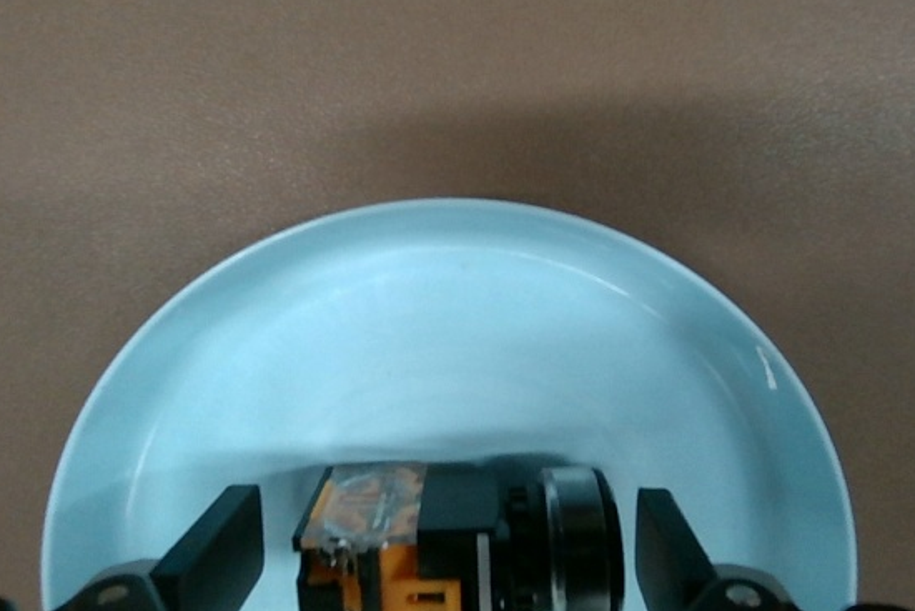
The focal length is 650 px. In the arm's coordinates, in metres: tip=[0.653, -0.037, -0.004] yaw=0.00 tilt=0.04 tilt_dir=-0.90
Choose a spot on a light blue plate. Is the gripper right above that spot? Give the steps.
Light blue plate: at (415, 330)
Where the gripper would land: (449, 524)
Error right in the image: about -0.006 m
Error up in the image: about 0.052 m
Image right, in the arm's axes = (cos(yaw), sin(yaw)) = (cos(0.00), sin(0.00)) = (1.000, 0.000)
Image up, in the arm's axes = (-sin(yaw), cos(yaw)) = (0.000, 1.000)
Move = error right * image right + error up * image up = -0.006 * (1.000, 0.000) + 0.052 * (0.000, 1.000) = (-0.006, 0.052) m
New position = tip + move = (0.653, -0.037) + (-0.006, 0.052) = (0.647, 0.015) m
Length of the move = sqrt((-0.006)^2 + 0.052^2) = 0.052 m
Lined up (within 0.02 m)? 0.052 >= 0.02, so no
